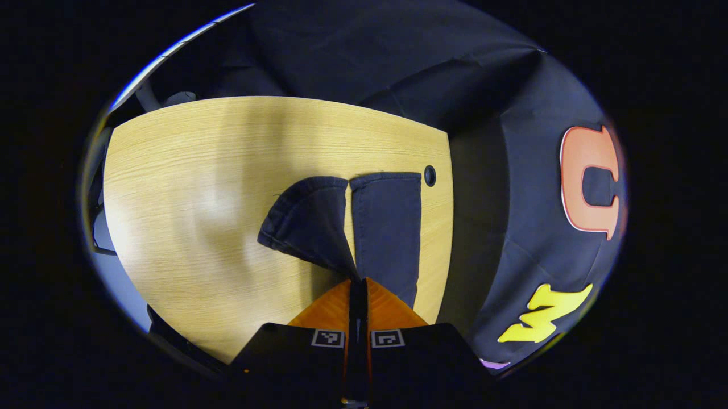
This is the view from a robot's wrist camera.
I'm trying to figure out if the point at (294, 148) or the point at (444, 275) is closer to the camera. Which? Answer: point at (294, 148)
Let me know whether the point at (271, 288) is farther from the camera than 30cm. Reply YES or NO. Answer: NO
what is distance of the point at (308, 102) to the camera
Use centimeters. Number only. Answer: 21.4
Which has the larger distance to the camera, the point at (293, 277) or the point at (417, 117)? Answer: point at (417, 117)
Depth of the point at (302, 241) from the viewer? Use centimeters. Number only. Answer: 21.4
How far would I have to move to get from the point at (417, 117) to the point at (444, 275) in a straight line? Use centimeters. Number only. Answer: 64.8
